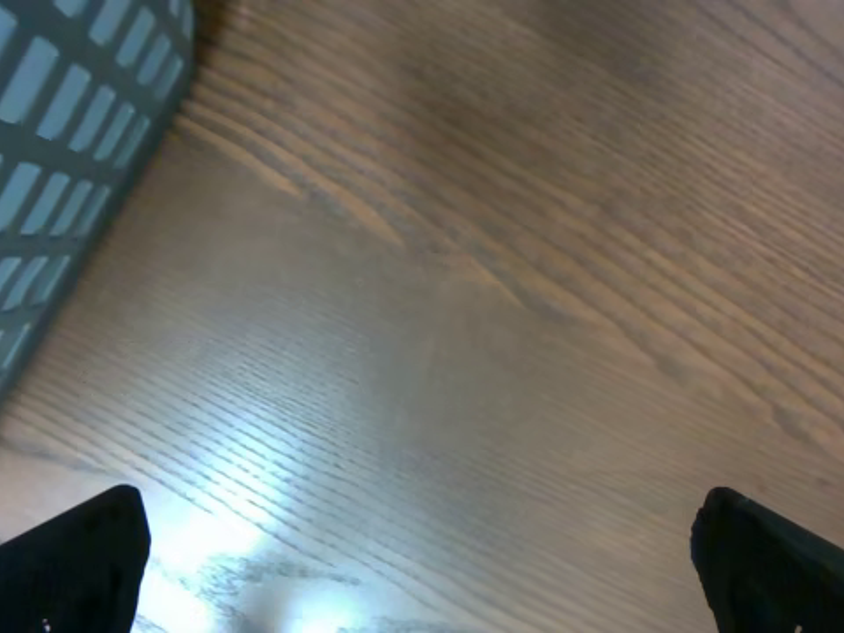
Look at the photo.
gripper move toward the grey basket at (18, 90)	Left by 11.6 cm, up by 5.9 cm and forward by 10.6 cm
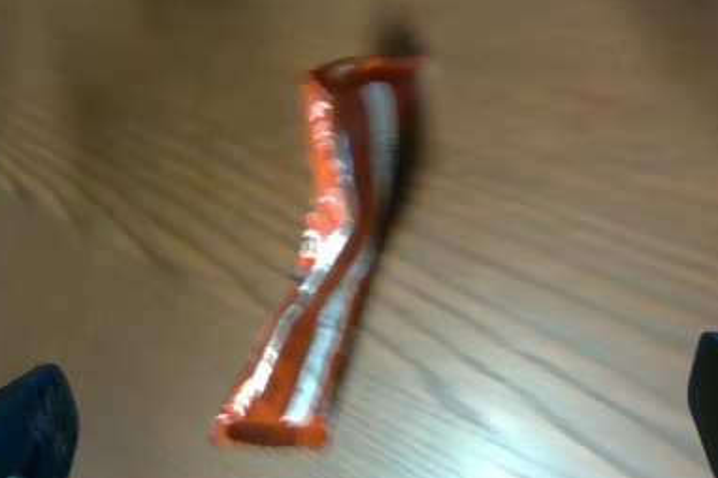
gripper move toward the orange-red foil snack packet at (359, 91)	Left by 0.3 cm, up by 0.5 cm and forward by 15.6 cm
